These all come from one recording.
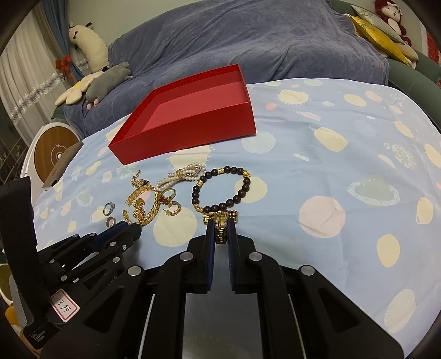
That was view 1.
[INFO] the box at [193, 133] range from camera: 22 centimeters.
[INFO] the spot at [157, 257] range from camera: 15 centimeters.
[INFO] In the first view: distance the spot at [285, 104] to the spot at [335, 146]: 13 centimeters.
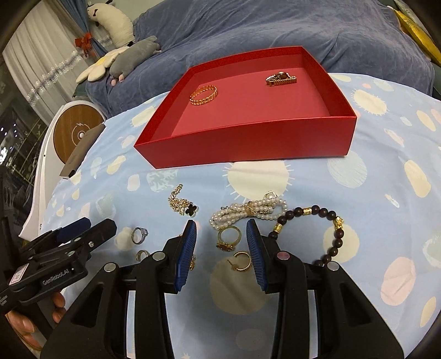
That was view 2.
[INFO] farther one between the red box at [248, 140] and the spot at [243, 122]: The spot at [243, 122].
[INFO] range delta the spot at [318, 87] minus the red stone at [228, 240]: 5 centimeters.
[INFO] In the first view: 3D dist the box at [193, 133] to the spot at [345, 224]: 21 centimeters.
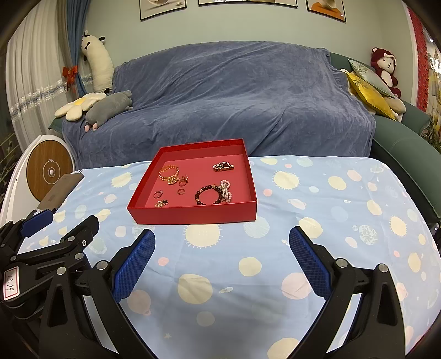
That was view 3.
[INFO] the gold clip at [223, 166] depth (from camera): 43 centimeters.
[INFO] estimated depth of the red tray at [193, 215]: 29 centimeters.
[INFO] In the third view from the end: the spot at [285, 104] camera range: 26 centimeters.
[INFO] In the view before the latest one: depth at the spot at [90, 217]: 22 centimeters.
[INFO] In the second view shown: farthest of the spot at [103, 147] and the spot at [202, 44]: The spot at [202, 44].
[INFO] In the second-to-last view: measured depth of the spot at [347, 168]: 14 centimeters.
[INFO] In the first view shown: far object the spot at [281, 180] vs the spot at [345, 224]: The spot at [281, 180].
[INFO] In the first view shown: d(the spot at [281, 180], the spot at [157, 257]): 15 centimeters.
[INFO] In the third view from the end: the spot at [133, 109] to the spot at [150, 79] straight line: 21 centimeters.
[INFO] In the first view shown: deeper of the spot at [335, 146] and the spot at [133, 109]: The spot at [133, 109].
